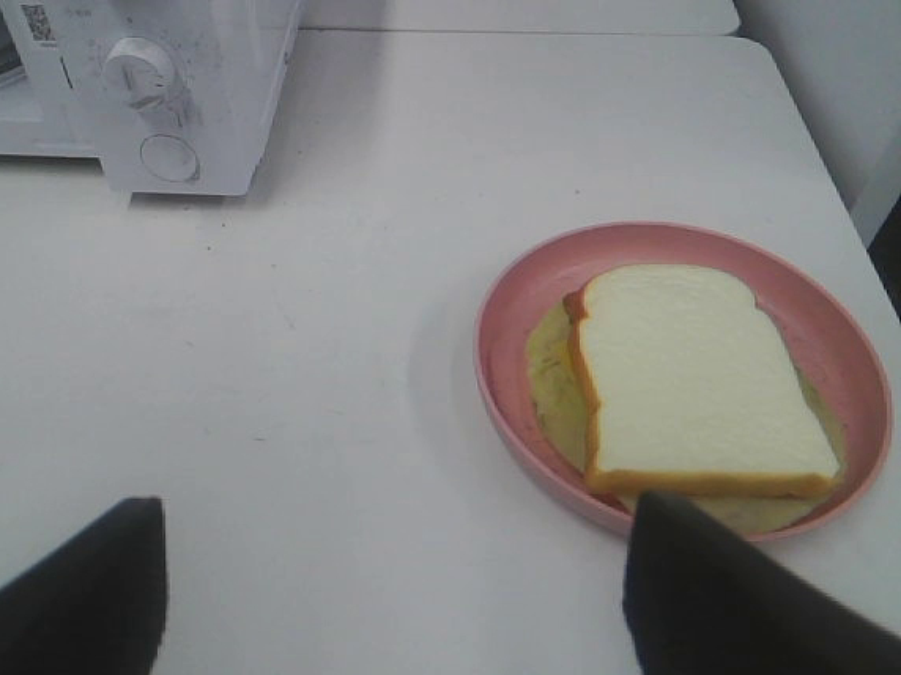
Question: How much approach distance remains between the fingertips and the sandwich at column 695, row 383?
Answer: Something like 23.8 centimetres.

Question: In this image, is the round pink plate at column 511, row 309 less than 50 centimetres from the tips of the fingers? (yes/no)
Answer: Yes

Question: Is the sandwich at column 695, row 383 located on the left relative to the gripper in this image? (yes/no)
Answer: No

